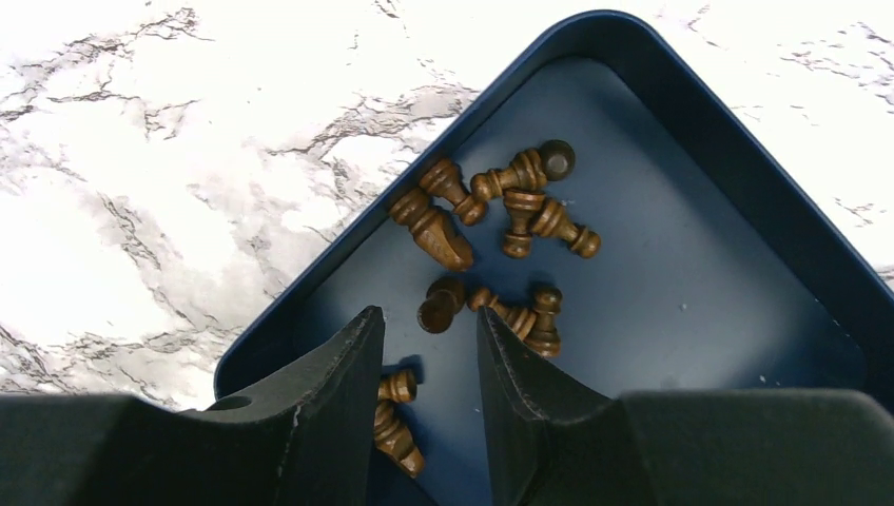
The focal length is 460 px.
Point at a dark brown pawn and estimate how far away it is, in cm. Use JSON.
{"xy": [445, 295], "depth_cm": 17.8}
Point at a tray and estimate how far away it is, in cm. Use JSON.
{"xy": [727, 297], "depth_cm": 18.1}
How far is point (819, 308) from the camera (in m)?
0.176
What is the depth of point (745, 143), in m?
0.121
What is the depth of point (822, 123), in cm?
16.6
